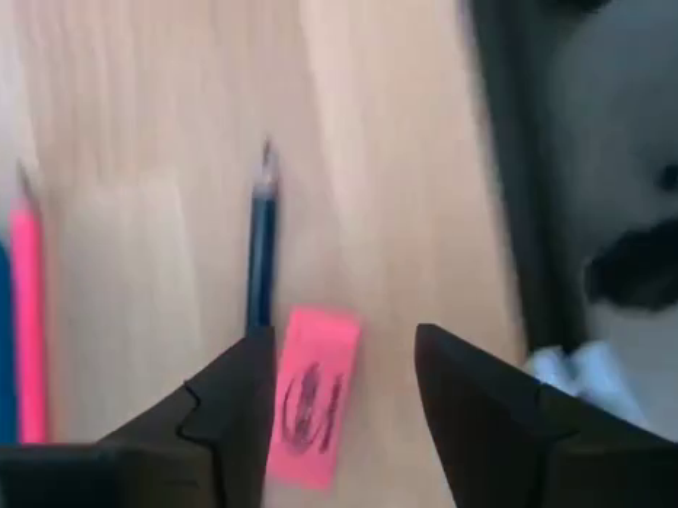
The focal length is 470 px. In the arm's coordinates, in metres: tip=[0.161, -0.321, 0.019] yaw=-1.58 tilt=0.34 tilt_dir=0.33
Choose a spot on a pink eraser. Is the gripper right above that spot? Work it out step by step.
Pink eraser: at (313, 396)
Going straight down, the gripper lands at: (351, 328)
Offset right in the picture ≈ -0.012 m
Offset up in the picture ≈ -0.020 m
Picture right, in the arm's axes = (cos(yaw), sin(yaw)) = (cos(-1.58), sin(-1.58)) = (-0.009, -1.000)
Picture up, in the arm's axes = (-sin(yaw), cos(yaw)) = (1.000, -0.009)
Move = offset right × picture right + offset up × picture up = -0.012 × (-0.009, -1.000) + (-0.020) × (1.000, -0.009) = (-0.020, 0.012) m
Goal = tip + move = (0.161, -0.321) + (-0.020, 0.012) = (0.141, -0.309) m
Distance to move = √((-0.020)² + 0.012²) = 0.023 m
Lined up (within 0.02 m)? 0.023 ≥ 0.02, so no
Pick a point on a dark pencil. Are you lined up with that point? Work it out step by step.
Dark pencil: at (259, 249)
Going straight down, the gripper lands at: (351, 328)
Offset right in the picture ≈ -0.028 m
Offset up in the picture ≈ 0.024 m
Picture right, in the arm's axes = (cos(yaw), sin(yaw)) = (cos(-1.58), sin(-1.58)) = (-0.009, -1.000)
Picture up, in the arm's axes = (-sin(yaw), cos(yaw)) = (1.000, -0.009)
Move = offset right × picture right + offset up × picture up = -0.028 × (-0.009, -1.000) + 0.024 × (1.000, -0.009) = (0.024, 0.028) m
Goal = tip + move = (0.161, -0.321) + (0.024, 0.028) = (0.185, -0.293) m
Distance to move = √(0.024² + 0.028²) = 0.037 m
Lined up (within 0.02 m)? 0.037 ≥ 0.02, so no
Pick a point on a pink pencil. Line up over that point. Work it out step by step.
Pink pencil: at (25, 335)
Going straight down, the gripper lands at: (351, 328)
Offset right in the picture ≈ -0.106 m
Offset up in the picture ≈ -0.003 m
Picture right, in the arm's axes = (cos(yaw), sin(yaw)) = (cos(-1.58), sin(-1.58)) = (-0.009, -1.000)
Picture up, in the arm's axes = (-sin(yaw), cos(yaw)) = (1.000, -0.009)
Move = offset right × picture right + offset up × picture up = -0.106 × (-0.009, -1.000) + (-0.003) × (1.000, -0.009) = (-0.002, 0.106) m
Goal = tip + move = (0.161, -0.321) + (-0.002, 0.106) = (0.159, -0.215) m
Distance to move = √((-0.002)² + 0.106²) = 0.106 m
Already lined up (within 0.02 m)? 0.106 ≥ 0.02, so no
